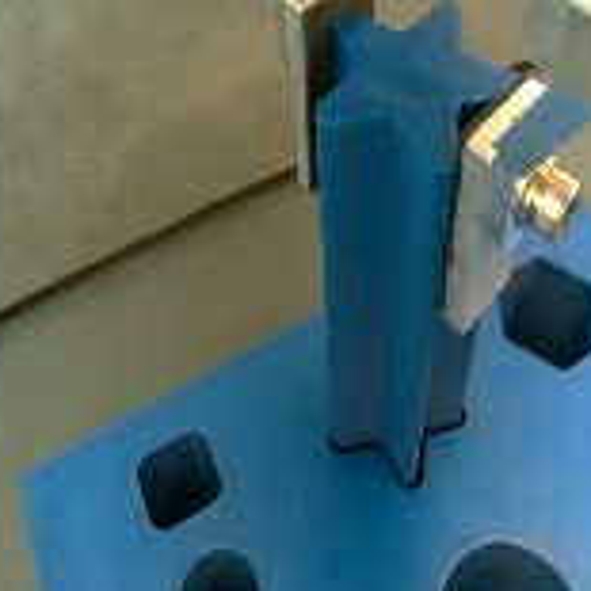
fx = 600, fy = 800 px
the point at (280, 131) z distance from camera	34.2 cm
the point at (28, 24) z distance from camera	29.9 cm
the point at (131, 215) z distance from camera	31.6 cm
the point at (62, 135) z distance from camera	30.5 cm
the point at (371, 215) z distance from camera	13.7 cm
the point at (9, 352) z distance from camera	29.2 cm
